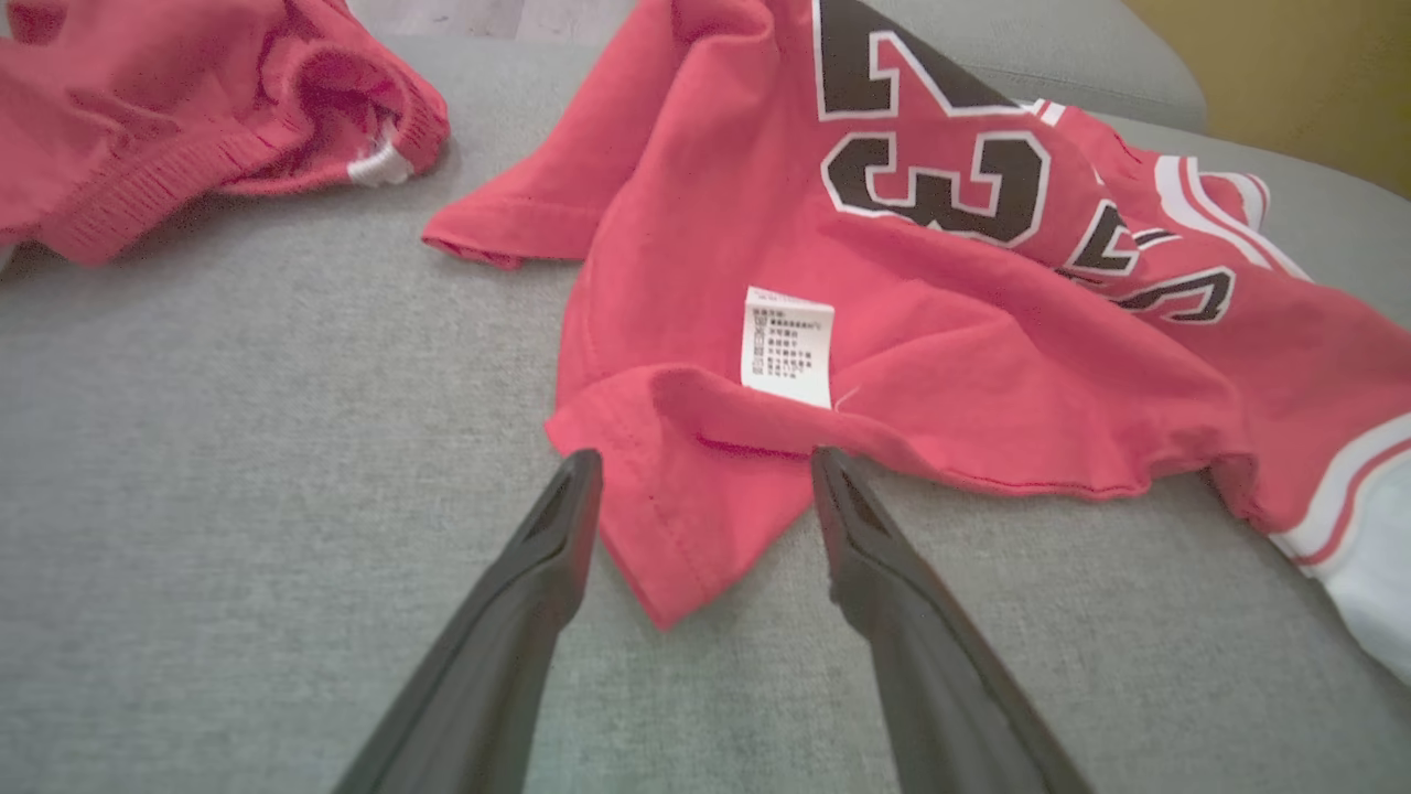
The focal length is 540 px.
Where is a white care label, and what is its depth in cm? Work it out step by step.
Location: (786, 321)
Edge pixels: (743, 343), (828, 350)
Size in pixels = √((828 − 743)² + (350 − 343)²) = 85 px
Real size ≈ 2.5 cm
Depth = focal length × real size / size in pixels = 540 × 2.5 / 85 = 15.9 cm
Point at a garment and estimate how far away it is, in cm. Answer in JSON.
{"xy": [1089, 343], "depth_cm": 17.6}
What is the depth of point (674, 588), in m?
0.125
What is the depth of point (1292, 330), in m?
0.186
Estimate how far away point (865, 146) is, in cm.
19.9
